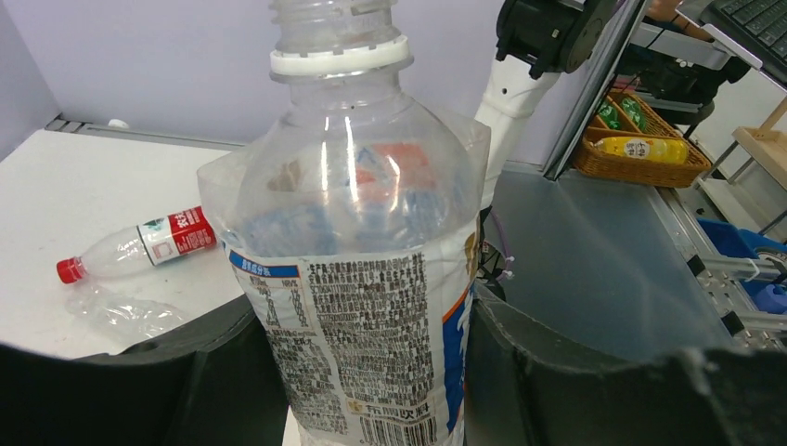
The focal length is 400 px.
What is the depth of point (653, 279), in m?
0.700
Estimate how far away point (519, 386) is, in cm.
6.6
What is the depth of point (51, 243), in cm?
59.2
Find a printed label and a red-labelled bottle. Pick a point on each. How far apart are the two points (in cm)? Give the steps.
Printed label: pixel (178, 234), depth ≈ 56.8 cm
Red-labelled bottle: pixel (140, 246), depth ≈ 55.6 cm
Difference across the image ≈ 5.0 cm
Depth difference = 56.8 - 55.6 = 1.2 cm
Total distance = √(difference across the image² + depth difference²) = √(5.0² + 1.2²) = 5.1 cm
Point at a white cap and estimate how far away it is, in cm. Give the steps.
Location: (367, 58)
Edge pixels: (271, 66), (409, 49)
Size in the image = √((409 - 271)² + (66 - 49)²) = 139 px
Actual size ≈ 2.8 cm
Distance from the camera = focal length · actual size / size in the image = 400 · 2.8 / 139 = 8.1 cm
